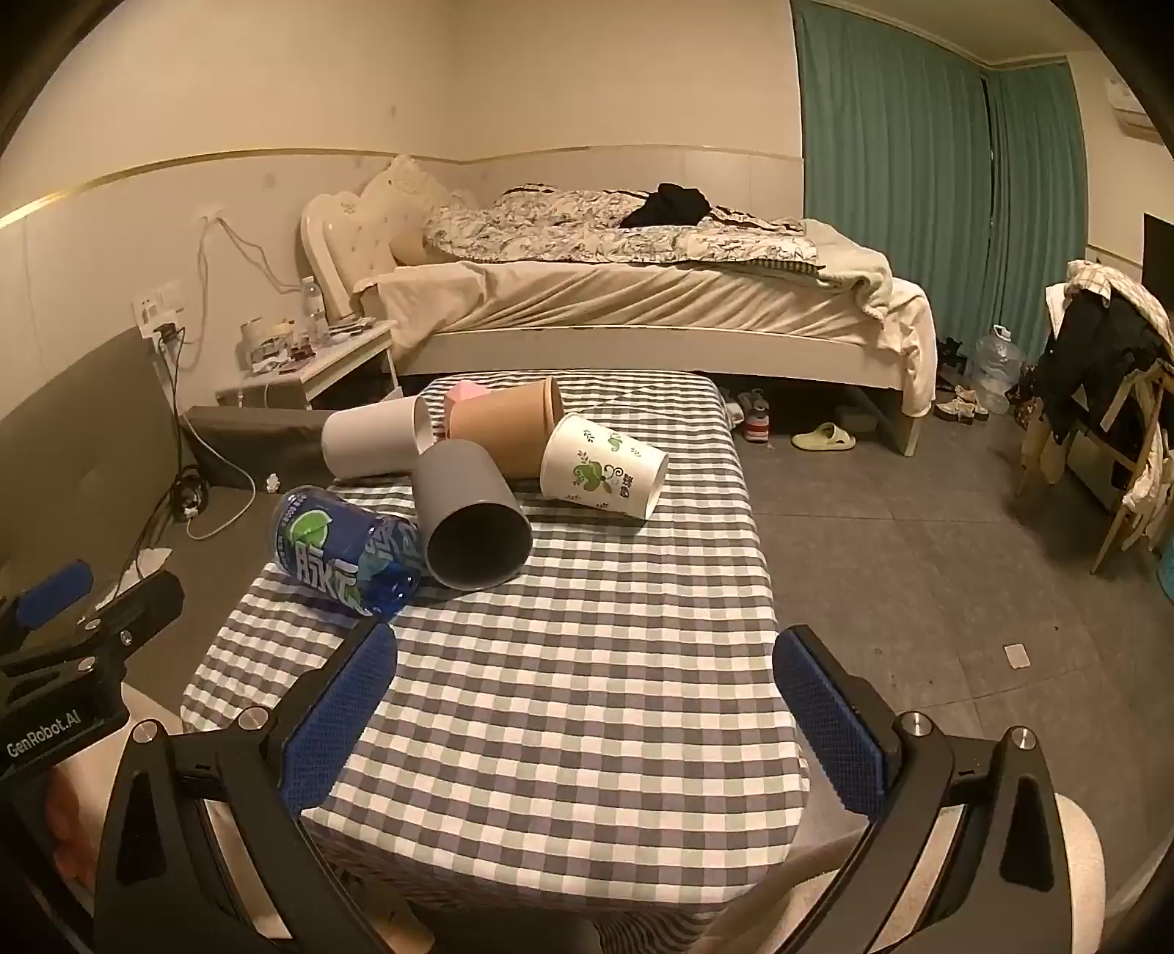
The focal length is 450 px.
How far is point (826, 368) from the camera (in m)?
1.23
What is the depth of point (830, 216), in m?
2.14
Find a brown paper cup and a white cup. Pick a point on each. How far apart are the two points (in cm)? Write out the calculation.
Brown paper cup: at (511, 422), depth ≈ 35.3 cm
White cup: at (593, 465), depth ≈ 32.5 cm
Gap across the image ≈ 7.4 cm
Depth gap = 35.3 - 32.5 = 2.8 cm
Distance = √(gap across the image² + depth gap²) = √(7.4² + 2.8²) = 7.9 cm
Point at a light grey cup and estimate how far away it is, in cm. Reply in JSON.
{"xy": [475, 528], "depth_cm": 33.2}
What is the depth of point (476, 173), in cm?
226.9
